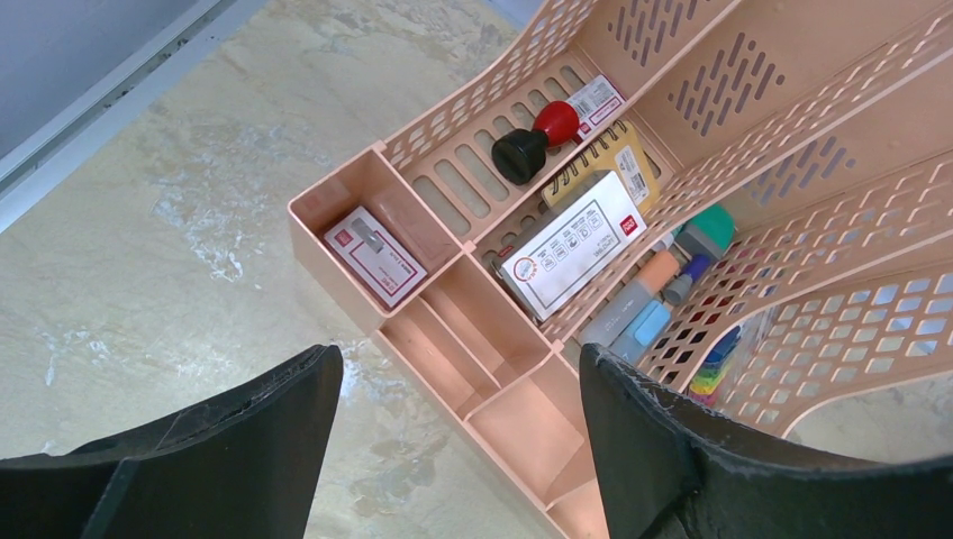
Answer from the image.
Need to know: does aligning with the peach organizer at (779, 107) require a leftward move of the jaws? (yes/no) Answer: No
Let me know the depth of the peach organizer. In inches, please. Answer: The estimated depth of the peach organizer from the camera is 14.0 in.
